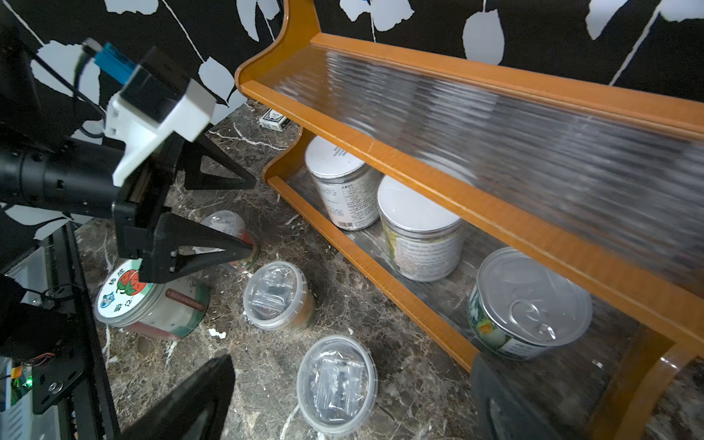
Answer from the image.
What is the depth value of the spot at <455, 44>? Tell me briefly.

Roughly 45.5 centimeters.

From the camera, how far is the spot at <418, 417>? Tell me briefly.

It's about 23.1 centimeters away.

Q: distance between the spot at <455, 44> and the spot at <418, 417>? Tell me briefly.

Close to 54.5 centimeters.

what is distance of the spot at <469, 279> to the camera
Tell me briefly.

Estimated at 28.6 centimeters.

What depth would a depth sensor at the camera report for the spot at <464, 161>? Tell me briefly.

Close to 18.2 centimeters.

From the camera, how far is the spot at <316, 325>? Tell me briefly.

Estimated at 30.0 centimeters.

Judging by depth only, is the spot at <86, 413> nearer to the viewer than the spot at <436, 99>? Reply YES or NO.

NO

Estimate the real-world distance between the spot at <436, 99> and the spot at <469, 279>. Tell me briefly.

I'd say 18.6 centimeters.

